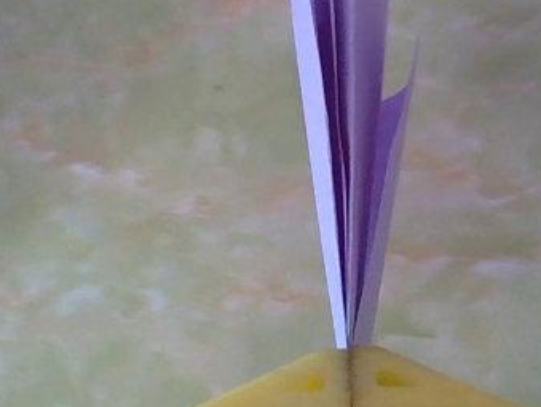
Find which of the point at (292, 86) and the point at (490, 275) lies farther from the camera.
the point at (292, 86)

Tell me the distance from the viewpoint to the point at (45, 326).
approximately 0.274 meters

which is deeper the point at (276, 363) or the point at (47, 66)
the point at (47, 66)

What's the distance from my viewpoint to the point at (307, 219)?
approximately 0.244 meters

What distance separates the point at (535, 192) from the camera?
approximately 0.217 meters

